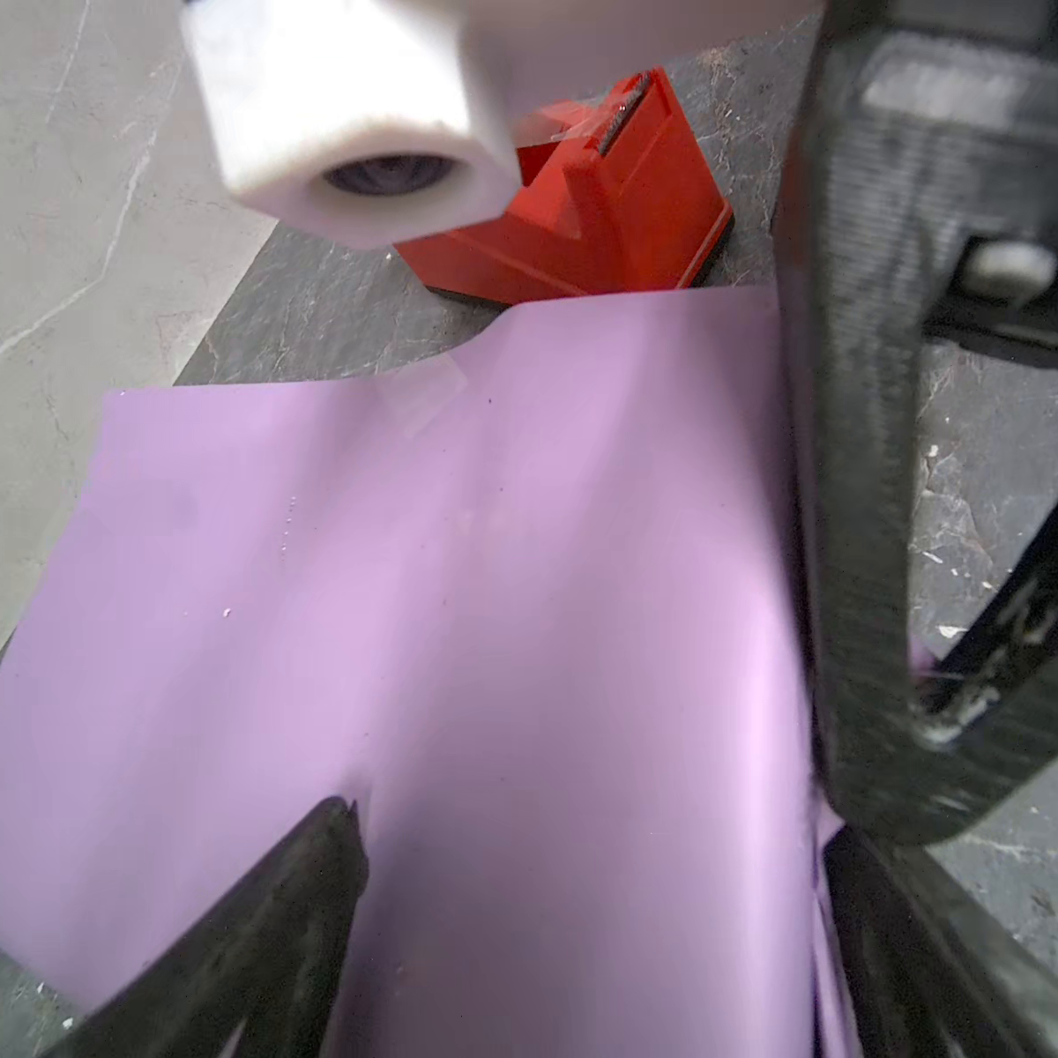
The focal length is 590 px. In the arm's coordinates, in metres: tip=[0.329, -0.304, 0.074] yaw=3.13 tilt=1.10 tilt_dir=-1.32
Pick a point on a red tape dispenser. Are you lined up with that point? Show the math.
Red tape dispenser: at (616, 218)
Spot straight below the gripper: (588, 844)
Offset right in the picture ~ 0.006 m
Offset up in the picture ~ 0.167 m
Picture right, in the arm's axes = (cos(yaw), sin(yaw)) = (cos(3.13), sin(3.13)) = (-1.000, 0.012)
Picture up, in the arm's axes = (-sin(yaw), cos(yaw)) = (-0.012, -1.000)
Move = offset right * picture right + offset up * picture up = 0.006 * (-1.000, 0.012) + 0.167 * (-0.012, -1.000) = (-0.008, -0.167) m
Goal = tip + move = (0.329, -0.304) + (-0.008, -0.167) = (0.321, -0.471) m
Length of the move = sqrt((-0.008)**2 + (-0.167)**2) = 0.167 m
Lined up (within 0.02 m)? 0.167 >= 0.02, so no
